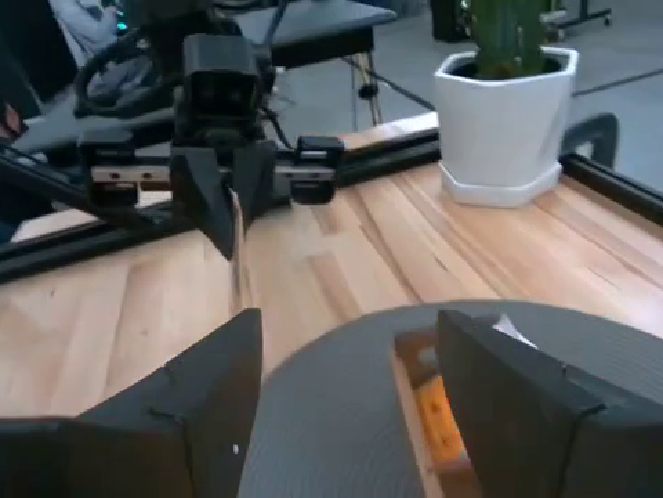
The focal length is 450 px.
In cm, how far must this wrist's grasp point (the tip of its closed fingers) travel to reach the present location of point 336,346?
26.3

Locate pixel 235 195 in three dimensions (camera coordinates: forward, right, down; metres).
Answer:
(0.288, -0.062, -0.034)

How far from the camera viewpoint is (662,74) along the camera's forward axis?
3058 millimetres

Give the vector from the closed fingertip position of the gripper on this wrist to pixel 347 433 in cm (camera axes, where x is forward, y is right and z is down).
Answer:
(18.9, 0.4, 10.4)

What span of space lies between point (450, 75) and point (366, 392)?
0.349 m

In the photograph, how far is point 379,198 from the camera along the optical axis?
561 millimetres

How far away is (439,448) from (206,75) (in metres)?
0.259

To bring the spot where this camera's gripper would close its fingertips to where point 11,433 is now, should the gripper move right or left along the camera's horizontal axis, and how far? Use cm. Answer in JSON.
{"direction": "left", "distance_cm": 3.0}

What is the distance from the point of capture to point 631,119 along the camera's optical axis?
8.448 ft

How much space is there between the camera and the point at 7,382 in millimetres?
392

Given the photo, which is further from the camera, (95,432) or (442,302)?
(442,302)

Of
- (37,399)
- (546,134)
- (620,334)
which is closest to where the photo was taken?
(620,334)

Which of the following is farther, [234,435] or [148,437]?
[234,435]

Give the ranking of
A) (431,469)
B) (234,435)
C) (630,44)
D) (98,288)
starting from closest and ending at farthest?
(234,435) → (431,469) → (98,288) → (630,44)

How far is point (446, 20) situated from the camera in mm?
4679

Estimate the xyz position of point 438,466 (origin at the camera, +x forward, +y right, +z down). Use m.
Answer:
(0.225, 0.053, 0.109)

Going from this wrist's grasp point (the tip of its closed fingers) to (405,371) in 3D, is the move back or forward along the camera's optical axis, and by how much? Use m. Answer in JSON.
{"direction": "forward", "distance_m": 0.169}

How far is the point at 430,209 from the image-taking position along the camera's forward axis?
1.703ft

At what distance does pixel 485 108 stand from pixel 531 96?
0.040m

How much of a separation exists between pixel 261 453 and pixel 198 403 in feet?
0.867

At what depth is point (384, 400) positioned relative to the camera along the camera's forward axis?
316mm

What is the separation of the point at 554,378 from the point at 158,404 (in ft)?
0.198

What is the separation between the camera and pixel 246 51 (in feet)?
0.954

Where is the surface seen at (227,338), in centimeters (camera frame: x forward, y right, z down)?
(8.5, -2.0, 1.7)

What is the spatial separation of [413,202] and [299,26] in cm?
52.6

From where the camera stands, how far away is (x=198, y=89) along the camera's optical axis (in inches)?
11.28

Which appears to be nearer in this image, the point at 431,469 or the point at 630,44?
the point at 431,469
